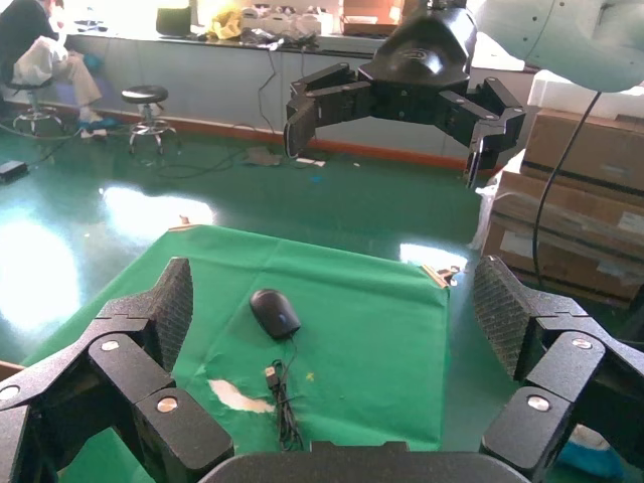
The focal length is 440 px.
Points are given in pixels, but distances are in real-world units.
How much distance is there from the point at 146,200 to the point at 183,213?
1.034 ft

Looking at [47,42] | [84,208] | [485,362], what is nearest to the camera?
[485,362]

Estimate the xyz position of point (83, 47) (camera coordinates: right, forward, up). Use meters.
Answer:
(-2.038, 3.653, 1.652)

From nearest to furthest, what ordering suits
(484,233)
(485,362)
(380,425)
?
(380,425) < (485,362) < (484,233)

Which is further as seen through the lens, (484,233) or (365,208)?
(365,208)

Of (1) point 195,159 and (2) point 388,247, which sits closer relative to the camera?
(2) point 388,247

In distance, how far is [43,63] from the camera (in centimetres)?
329.3

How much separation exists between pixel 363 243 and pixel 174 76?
225.1cm

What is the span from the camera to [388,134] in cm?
335.7

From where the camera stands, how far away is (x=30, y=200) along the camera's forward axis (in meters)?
2.648

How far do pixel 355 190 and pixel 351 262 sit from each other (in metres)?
2.102

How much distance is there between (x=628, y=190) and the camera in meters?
1.681

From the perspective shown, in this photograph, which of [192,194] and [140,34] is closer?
[192,194]

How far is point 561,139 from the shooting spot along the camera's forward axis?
1.707 m

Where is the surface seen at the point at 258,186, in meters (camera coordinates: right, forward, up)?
(-0.431, 2.934, 0.367)

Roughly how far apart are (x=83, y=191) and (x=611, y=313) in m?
2.987

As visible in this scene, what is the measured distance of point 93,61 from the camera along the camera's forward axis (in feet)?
12.129

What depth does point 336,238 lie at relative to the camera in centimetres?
243.8

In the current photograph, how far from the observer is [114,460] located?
51.1 cm

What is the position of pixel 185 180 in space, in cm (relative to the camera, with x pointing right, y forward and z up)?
(-93.7, 297.8, 41.7)

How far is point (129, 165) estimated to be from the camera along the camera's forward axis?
10.311ft

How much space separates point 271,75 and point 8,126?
234.8 centimetres

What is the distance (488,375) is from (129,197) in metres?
2.288
